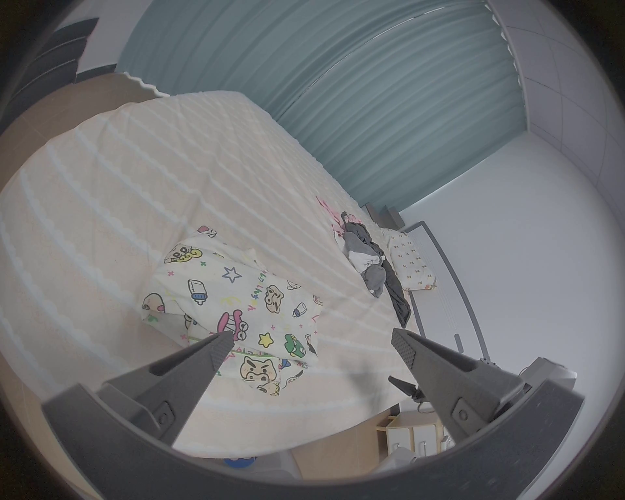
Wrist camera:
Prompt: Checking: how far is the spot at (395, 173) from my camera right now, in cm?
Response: 154.7cm

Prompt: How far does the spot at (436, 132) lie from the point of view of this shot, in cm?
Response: 116.0cm

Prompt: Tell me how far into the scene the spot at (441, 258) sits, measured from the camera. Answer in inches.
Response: 52.3in

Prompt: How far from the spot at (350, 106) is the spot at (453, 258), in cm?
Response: 157.4cm

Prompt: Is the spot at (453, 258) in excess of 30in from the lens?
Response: yes

